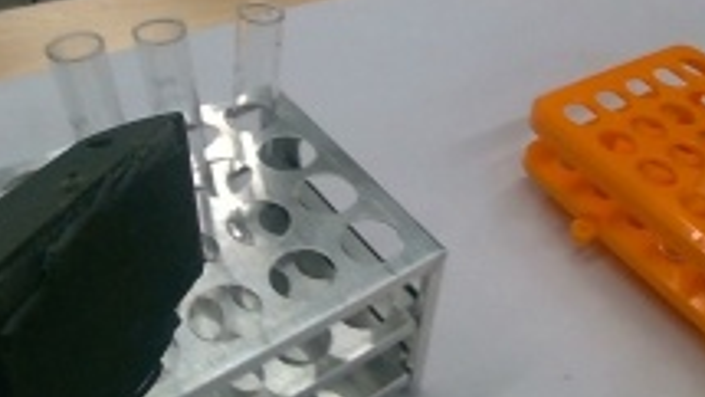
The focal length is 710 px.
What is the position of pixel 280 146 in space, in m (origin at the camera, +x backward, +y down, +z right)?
(-0.250, -0.018, -0.024)

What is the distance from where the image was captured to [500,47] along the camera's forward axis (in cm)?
43.5

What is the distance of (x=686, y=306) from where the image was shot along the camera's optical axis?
275mm

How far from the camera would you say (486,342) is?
281mm

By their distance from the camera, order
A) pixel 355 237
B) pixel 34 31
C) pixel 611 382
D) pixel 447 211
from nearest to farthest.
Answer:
pixel 355 237 < pixel 611 382 < pixel 447 211 < pixel 34 31

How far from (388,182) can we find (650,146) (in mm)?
123

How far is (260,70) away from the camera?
0.805ft

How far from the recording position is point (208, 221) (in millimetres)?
220

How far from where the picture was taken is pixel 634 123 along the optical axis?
0.313 metres

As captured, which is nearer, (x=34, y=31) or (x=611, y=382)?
(x=611, y=382)

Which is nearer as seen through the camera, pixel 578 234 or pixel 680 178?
pixel 680 178

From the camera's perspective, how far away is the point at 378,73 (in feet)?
1.336

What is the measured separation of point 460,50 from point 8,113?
0.793ft

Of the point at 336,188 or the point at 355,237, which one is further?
the point at 336,188

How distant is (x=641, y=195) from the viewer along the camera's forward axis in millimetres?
276

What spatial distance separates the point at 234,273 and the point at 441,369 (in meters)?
0.103

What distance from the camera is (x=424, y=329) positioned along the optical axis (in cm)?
24.0

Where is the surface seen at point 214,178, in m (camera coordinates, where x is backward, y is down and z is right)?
(-0.233, -0.007, -0.042)

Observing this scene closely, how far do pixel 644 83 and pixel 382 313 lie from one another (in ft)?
0.623

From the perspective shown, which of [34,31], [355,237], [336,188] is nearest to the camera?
[355,237]

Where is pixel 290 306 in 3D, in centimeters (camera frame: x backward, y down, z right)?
(-20.0, 2.9, -1.6)

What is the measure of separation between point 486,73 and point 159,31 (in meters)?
0.240

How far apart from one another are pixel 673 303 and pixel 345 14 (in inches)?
10.68
